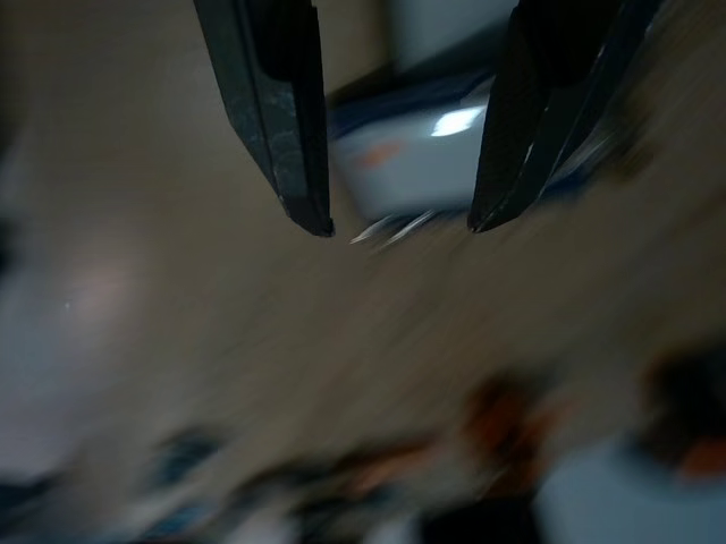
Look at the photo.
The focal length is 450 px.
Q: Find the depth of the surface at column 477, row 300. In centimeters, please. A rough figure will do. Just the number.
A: 32
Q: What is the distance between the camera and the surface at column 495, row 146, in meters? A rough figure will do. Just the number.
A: 0.09
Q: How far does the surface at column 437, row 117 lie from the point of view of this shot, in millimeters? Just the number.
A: 190
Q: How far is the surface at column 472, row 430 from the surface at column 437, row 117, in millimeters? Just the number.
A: 335
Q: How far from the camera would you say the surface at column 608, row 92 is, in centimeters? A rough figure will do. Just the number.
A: 7
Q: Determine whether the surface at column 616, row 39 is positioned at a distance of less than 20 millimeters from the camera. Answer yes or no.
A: no
